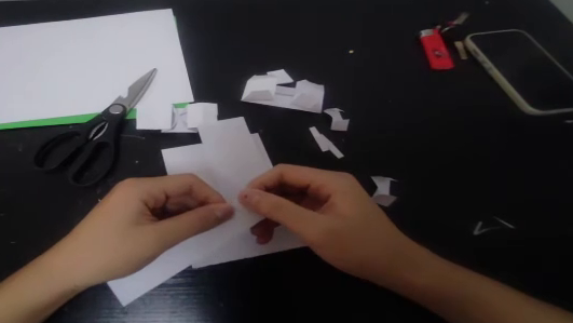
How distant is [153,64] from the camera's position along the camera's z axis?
1.220ft

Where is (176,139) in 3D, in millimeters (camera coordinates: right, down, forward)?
(-114, -28, 344)

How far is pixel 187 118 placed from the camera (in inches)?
13.67

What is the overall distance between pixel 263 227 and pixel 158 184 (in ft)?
0.314

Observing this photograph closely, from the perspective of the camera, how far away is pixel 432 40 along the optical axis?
0.459m

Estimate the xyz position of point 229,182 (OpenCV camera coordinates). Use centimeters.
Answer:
(-5.6, 2.8, 33.5)

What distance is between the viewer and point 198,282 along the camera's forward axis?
1.859 ft

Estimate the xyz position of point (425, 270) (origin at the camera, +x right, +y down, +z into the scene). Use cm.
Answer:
(8.1, 8.7, 25.7)

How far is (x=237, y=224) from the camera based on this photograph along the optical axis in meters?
0.275

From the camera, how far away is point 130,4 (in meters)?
1.087

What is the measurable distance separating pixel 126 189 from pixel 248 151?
14.4cm

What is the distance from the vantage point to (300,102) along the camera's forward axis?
0.380 meters

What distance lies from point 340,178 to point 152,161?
18.3 centimetres

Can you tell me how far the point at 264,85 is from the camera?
1.243 ft

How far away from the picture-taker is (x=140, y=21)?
0.405 m
